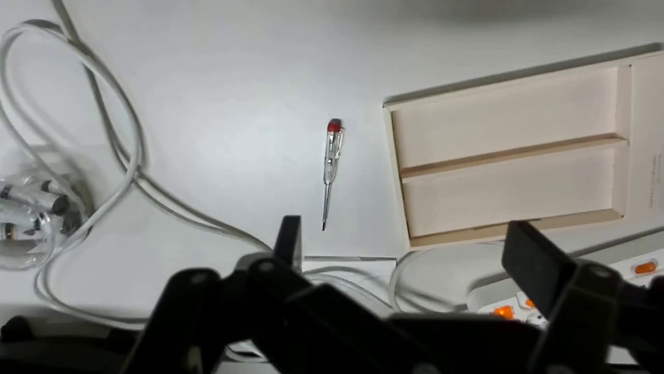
> Of the spot at (546,156) and the spot at (286,262), is the latter farther from the camera? Reply YES or NO.
NO.
> the depth at the slim stick at (331,161)?
About 46.0 centimeters.
> closer to camera: the spot at (437,305) or the spot at (125,23)?
The spot at (125,23).
> What's the depth of the spot at (259,353) in this frame?
About 56.3 centimeters.
> Estimate the distance from the camera to the spot at (70,233).
About 48.6 centimeters.
